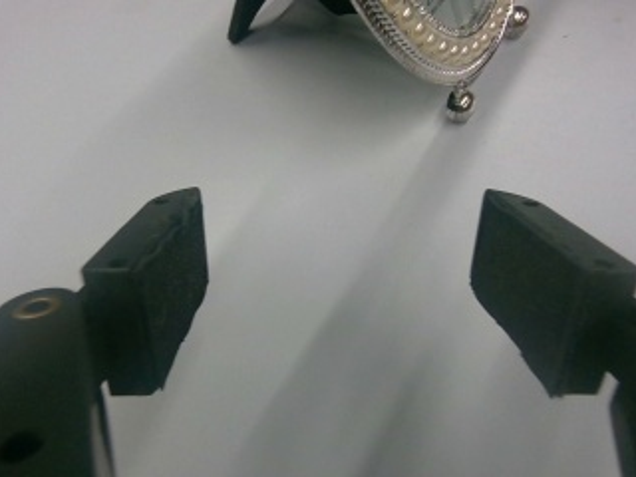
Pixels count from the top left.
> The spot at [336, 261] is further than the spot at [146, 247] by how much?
approximately 7.1cm
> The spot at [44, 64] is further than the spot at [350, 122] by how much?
approximately 5.0cm
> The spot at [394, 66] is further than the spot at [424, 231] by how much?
approximately 4.6cm
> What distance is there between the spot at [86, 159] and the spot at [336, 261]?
approximately 12.4cm
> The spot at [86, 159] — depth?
approximately 19.0cm
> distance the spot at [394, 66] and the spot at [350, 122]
approximately 3.9cm
